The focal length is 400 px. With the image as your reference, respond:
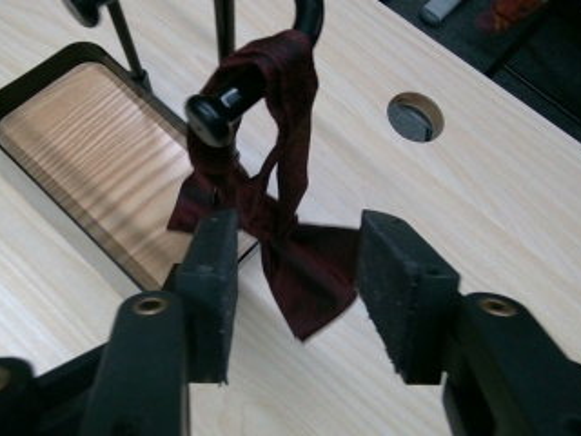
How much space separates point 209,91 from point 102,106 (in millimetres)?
233

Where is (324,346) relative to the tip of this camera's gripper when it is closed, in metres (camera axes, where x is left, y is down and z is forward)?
(-0.020, 0.078, 0.149)

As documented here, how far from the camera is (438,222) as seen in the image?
309 mm

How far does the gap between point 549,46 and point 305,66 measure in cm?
153.8

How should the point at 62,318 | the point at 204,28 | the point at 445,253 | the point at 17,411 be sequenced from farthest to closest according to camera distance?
the point at 204,28
the point at 445,253
the point at 62,318
the point at 17,411

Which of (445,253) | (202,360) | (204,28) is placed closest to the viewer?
(202,360)

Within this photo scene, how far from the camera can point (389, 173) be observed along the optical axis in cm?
31.6

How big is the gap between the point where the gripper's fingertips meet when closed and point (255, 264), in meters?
0.164

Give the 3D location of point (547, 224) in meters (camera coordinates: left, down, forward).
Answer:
(-0.203, 0.005, 0.324)

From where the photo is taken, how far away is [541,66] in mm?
1267

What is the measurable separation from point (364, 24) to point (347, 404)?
31.9cm

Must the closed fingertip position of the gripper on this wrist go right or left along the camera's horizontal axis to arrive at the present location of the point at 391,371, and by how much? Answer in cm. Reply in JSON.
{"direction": "right", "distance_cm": 6.5}

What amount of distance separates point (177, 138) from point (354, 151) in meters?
0.138

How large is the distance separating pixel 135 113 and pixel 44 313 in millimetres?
152

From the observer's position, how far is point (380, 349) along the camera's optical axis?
0.268m

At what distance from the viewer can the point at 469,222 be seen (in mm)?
313

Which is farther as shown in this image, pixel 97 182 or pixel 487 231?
pixel 487 231

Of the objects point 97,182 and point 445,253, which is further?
point 445,253

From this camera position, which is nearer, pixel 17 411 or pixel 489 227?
pixel 17 411

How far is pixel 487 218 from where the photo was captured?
31.7 centimetres

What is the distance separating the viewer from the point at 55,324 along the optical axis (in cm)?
23.8

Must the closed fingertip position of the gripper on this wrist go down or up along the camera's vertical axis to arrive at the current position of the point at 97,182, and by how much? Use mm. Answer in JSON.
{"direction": "up", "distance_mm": 31}

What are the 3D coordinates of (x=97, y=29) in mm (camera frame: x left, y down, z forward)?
(161, -157, 316)

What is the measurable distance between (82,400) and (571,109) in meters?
1.492

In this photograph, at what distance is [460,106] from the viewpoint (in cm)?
35.2

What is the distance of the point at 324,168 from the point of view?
1.011ft

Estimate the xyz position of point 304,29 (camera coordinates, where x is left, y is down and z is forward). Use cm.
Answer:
(-0.3, -4.6, 9.7)
